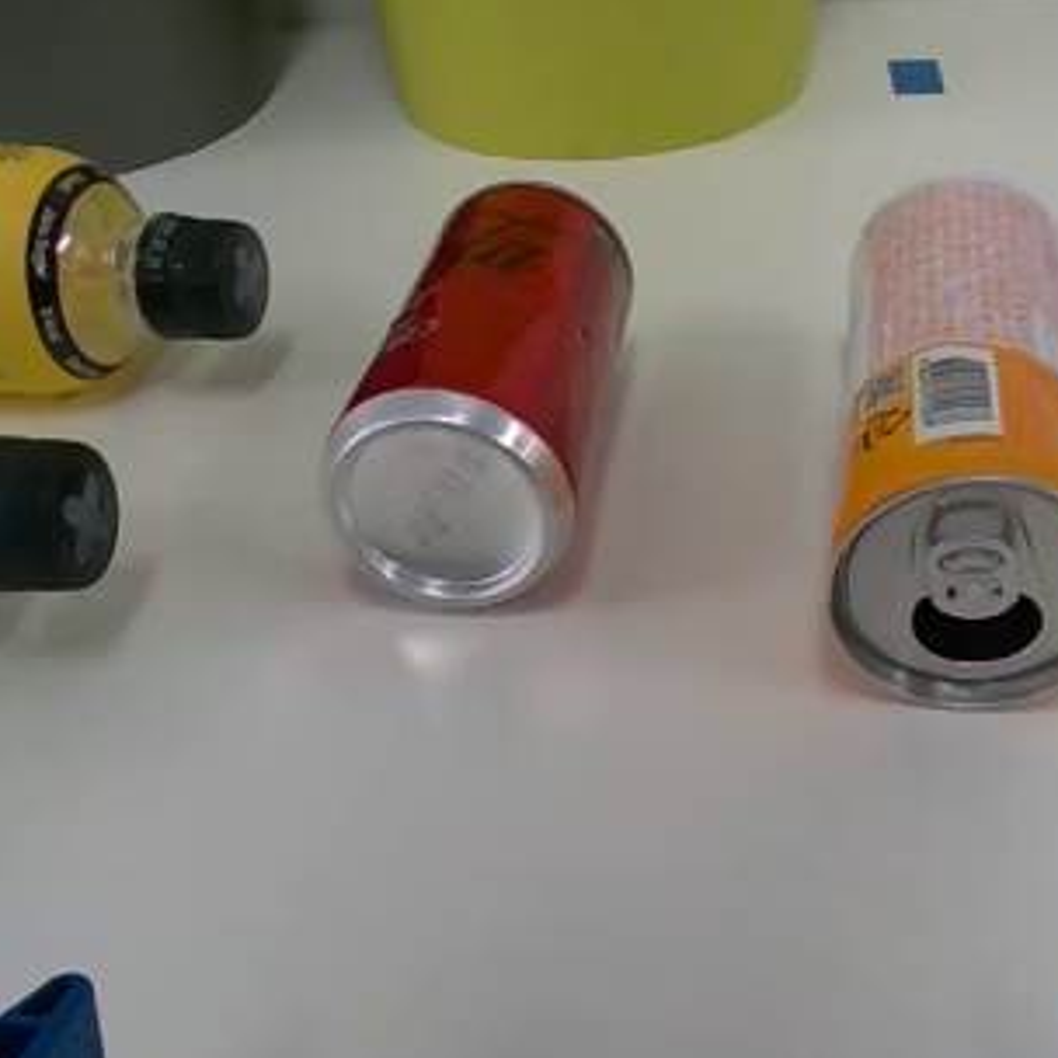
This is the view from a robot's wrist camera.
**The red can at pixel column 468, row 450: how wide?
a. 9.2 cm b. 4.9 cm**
b

